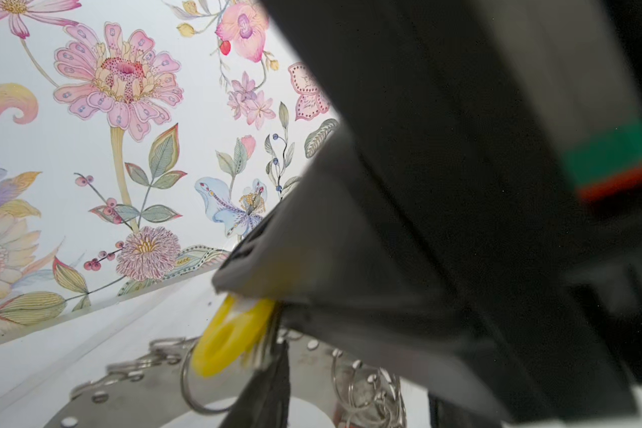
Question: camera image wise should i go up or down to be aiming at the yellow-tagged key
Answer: Up.

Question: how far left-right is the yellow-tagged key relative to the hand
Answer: Left: 2.6 cm.

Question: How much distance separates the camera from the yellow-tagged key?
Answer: Approx. 7.2 cm.

